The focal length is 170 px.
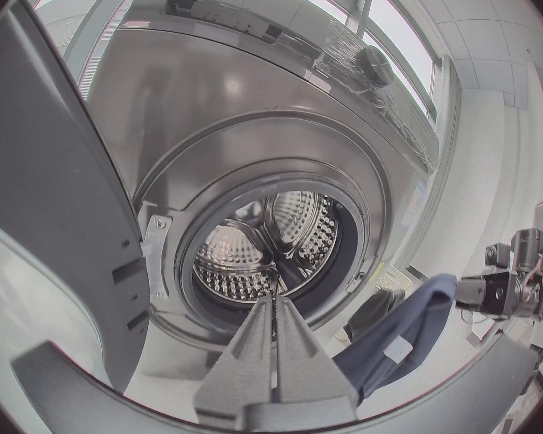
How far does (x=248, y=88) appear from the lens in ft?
0.42

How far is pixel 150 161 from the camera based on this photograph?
0.13 m

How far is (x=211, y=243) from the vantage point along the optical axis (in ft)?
1.65

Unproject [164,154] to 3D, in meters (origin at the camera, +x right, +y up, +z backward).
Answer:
(-0.100, 0.058, -0.131)

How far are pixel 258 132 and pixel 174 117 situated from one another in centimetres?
8.2

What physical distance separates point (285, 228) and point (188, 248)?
428 millimetres

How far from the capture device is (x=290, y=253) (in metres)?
0.63

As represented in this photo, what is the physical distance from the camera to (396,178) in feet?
0.78

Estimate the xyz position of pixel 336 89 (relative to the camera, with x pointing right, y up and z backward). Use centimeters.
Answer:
(7.4, 14.3, -14.8)

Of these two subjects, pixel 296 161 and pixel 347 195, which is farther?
pixel 347 195

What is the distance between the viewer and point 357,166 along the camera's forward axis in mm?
211

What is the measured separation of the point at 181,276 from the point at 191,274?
0.046 feet

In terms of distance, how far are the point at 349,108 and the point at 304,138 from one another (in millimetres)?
70

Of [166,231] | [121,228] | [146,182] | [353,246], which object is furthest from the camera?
[353,246]

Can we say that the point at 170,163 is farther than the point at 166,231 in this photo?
No

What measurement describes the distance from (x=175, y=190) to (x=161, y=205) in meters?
0.02

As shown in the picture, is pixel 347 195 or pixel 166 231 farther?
pixel 347 195

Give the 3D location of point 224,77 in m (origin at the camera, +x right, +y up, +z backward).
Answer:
(-0.042, 0.126, -0.117)

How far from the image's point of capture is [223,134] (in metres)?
0.14

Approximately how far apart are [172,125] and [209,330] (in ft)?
1.04

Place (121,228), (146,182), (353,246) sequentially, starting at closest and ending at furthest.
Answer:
(121,228) → (146,182) → (353,246)

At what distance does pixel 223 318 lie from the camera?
270 millimetres

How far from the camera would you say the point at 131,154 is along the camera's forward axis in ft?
0.39
